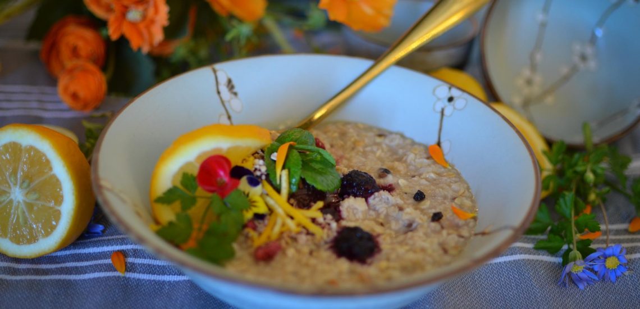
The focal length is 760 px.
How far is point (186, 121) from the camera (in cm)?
42.6
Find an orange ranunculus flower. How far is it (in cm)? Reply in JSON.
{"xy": [72, 44], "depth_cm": 51.8}
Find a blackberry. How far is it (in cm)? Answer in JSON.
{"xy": [355, 244], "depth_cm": 34.5}
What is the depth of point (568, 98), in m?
0.55
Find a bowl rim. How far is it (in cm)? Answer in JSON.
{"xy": [375, 290], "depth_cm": 29.5}
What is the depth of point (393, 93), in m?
0.46
